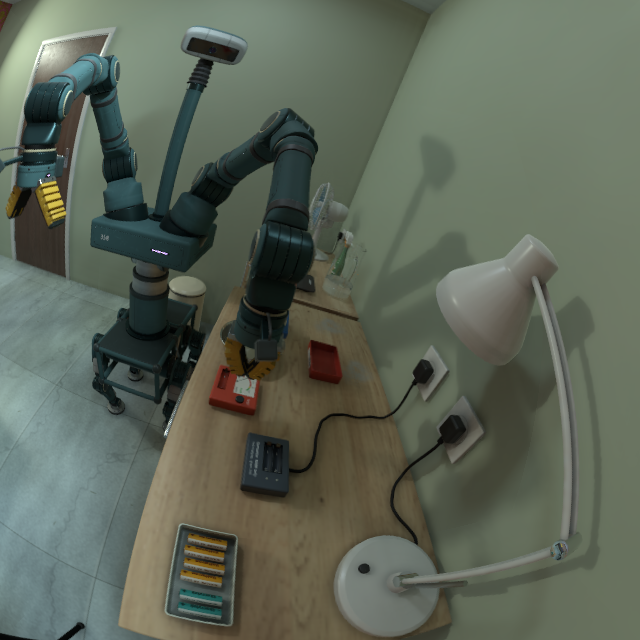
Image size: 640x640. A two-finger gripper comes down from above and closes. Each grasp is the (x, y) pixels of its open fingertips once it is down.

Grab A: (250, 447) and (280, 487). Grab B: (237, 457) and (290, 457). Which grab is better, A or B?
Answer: B

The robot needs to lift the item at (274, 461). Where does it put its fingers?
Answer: [[236, 461], [292, 471]]

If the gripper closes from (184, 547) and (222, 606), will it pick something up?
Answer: No

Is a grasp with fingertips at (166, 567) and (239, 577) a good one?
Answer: Yes

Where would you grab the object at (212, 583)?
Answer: [[166, 567], [239, 582]]

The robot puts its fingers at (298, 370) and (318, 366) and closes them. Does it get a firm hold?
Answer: Yes

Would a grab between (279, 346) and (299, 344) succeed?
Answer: No

